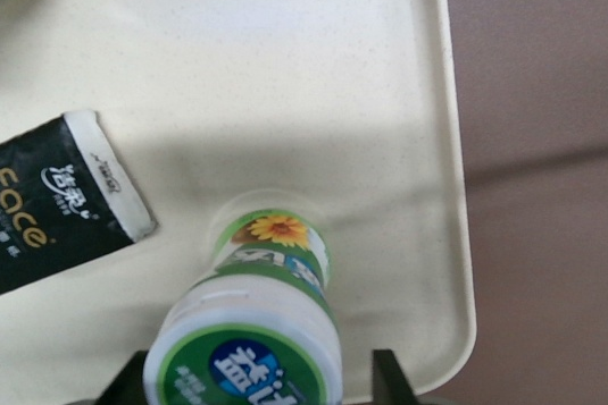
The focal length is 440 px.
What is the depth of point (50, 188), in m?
0.159
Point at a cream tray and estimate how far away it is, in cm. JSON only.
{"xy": [302, 74], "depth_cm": 16.7}
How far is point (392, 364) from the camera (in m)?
0.129
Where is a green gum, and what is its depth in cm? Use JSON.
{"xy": [266, 270], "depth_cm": 12.8}
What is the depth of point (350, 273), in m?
0.192
